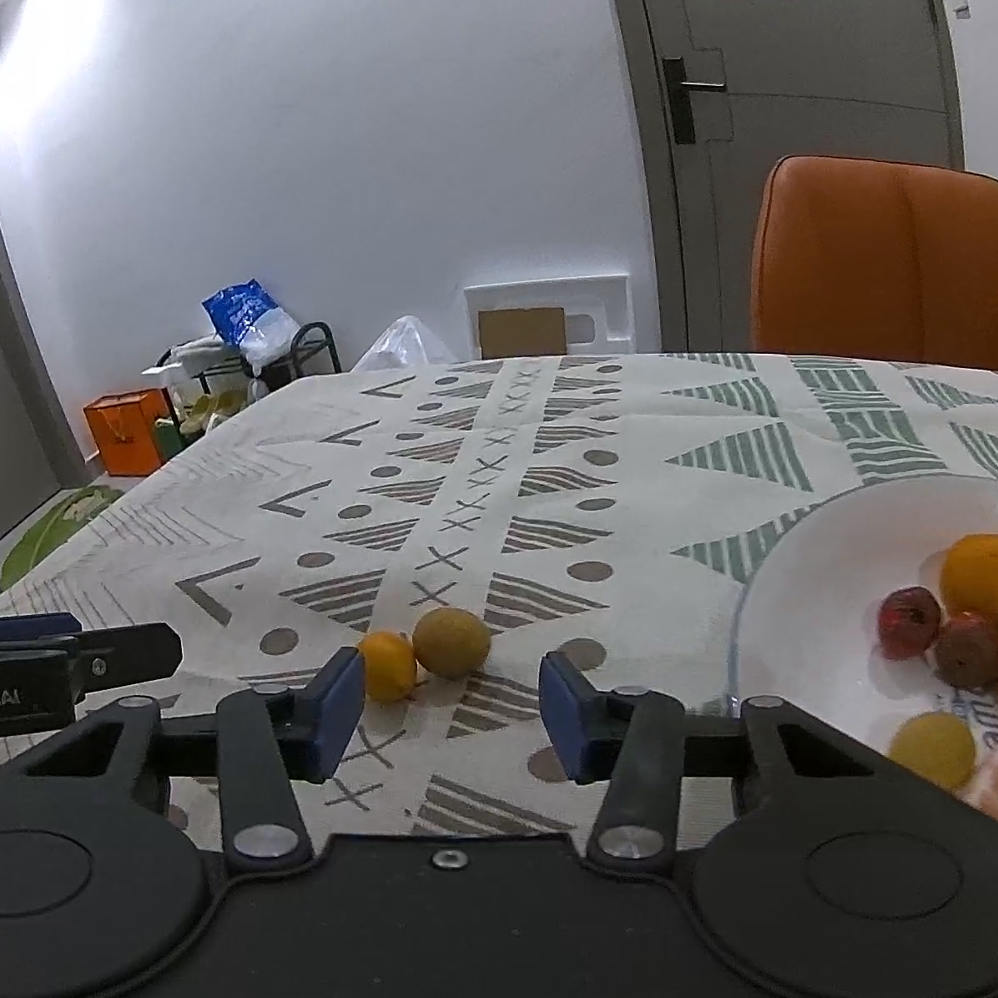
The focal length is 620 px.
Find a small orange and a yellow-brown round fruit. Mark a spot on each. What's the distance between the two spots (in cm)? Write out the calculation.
Small orange: pixel (389, 653), depth ≈ 21.2 cm
Yellow-brown round fruit: pixel (454, 642), depth ≈ 21.4 cm
Offset in the image plane ≈ 2.3 cm
Depth offset = 21.4 - 21.2 = 0.2 cm
Straight-line distance = √(offset in the image plane² + depth offset²) = √(2.3² + 0.2²) = 2.3 cm
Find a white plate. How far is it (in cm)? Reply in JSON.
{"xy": [806, 619], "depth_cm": 17.4}
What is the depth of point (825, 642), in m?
0.173
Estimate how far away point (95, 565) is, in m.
0.336
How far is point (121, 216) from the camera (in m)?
1.882
